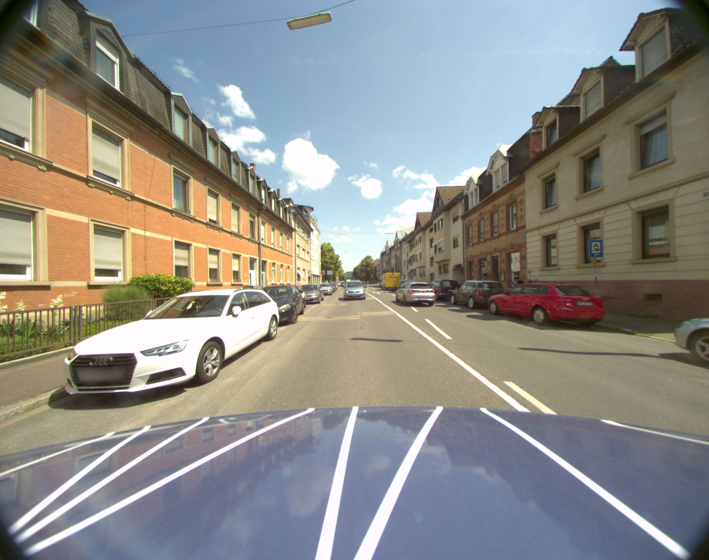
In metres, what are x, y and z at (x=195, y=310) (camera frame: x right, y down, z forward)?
(-3.13, 0.54, 4.86)

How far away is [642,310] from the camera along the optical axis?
911cm

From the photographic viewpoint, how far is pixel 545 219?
13.9 metres

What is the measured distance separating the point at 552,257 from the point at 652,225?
4.76 m

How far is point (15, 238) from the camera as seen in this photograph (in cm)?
621

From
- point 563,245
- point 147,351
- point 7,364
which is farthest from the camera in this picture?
point 563,245

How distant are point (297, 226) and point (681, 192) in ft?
98.9

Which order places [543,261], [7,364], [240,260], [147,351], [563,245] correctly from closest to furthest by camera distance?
[147,351] → [7,364] → [563,245] → [543,261] → [240,260]

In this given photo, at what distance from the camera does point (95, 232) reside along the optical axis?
8.02m

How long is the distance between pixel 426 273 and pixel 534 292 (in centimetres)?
3163

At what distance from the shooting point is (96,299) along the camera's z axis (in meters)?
7.88

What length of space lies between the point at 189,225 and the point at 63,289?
5.86 meters

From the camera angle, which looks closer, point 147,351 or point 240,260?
point 147,351

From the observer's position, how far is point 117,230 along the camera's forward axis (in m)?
8.59

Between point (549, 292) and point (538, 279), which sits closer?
point (549, 292)

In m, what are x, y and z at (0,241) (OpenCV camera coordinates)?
(-8.50, -1.00, 5.96)

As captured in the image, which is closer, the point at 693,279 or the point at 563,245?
the point at 693,279

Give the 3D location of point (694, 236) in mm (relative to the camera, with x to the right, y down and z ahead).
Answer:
(10367, -1421, 7618)

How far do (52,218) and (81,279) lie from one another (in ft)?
5.79

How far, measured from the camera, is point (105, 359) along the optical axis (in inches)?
129

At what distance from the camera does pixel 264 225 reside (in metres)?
21.4

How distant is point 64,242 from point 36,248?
2.09ft

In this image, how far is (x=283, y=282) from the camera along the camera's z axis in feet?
85.7
